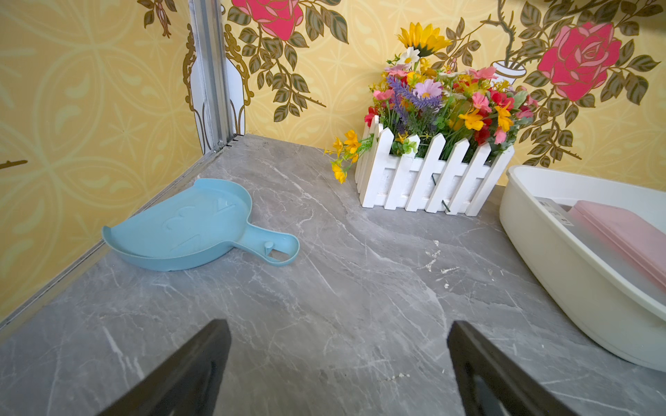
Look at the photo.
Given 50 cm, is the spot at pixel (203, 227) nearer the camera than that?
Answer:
Yes
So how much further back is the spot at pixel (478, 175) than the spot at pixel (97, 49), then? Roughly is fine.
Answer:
Approx. 9 cm
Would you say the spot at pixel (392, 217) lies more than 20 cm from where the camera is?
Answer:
Yes
